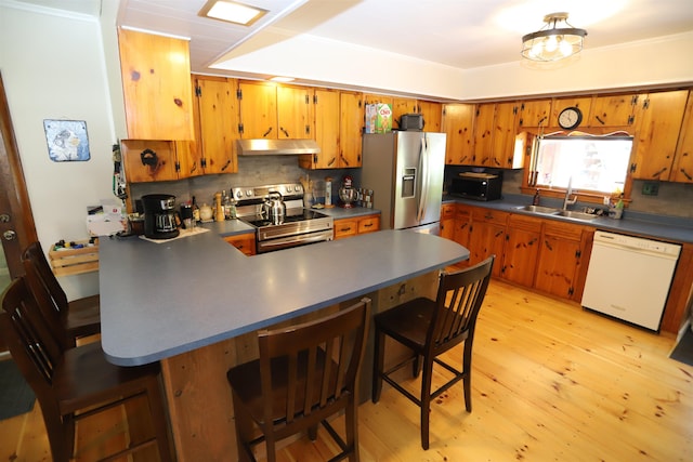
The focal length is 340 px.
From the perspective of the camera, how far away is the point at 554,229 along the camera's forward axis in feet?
11.9

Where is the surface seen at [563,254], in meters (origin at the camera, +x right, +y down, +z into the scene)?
(2.30, 0.25, 3.61)

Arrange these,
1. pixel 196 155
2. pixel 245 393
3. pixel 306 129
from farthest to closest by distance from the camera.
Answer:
pixel 306 129
pixel 196 155
pixel 245 393

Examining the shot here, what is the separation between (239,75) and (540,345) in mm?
3464

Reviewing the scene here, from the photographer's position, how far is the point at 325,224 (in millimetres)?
3402

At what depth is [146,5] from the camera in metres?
1.49

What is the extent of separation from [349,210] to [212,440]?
2.61m

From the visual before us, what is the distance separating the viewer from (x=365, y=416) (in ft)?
6.94

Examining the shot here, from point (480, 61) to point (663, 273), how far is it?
273 cm

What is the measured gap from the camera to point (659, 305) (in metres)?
3.00

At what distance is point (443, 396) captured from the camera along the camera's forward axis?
231cm

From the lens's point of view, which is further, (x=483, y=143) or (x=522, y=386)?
(x=483, y=143)

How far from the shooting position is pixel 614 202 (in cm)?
364

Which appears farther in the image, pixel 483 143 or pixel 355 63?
pixel 483 143

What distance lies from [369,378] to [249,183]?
228cm

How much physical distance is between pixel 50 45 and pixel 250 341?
257 centimetres

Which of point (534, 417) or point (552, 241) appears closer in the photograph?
point (534, 417)

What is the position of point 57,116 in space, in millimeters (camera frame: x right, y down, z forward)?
(-2115, -841, 2498)

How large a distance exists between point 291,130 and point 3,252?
251 cm

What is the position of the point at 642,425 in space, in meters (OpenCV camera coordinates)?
(1.82, 1.20, 2.09)

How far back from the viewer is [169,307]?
4.64ft

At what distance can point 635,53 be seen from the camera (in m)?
3.02

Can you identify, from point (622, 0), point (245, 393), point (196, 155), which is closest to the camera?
point (245, 393)
